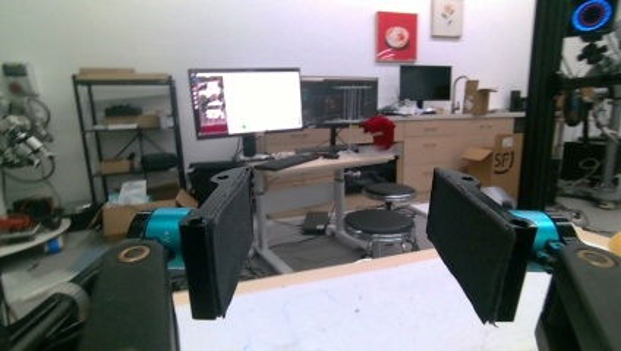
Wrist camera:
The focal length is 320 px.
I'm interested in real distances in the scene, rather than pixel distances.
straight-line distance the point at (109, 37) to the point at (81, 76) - 0.5 m
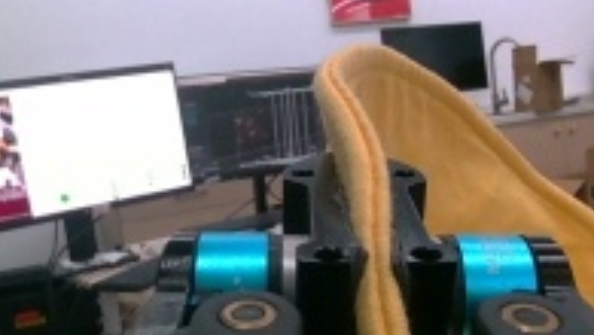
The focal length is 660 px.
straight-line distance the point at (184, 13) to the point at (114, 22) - 0.3 m
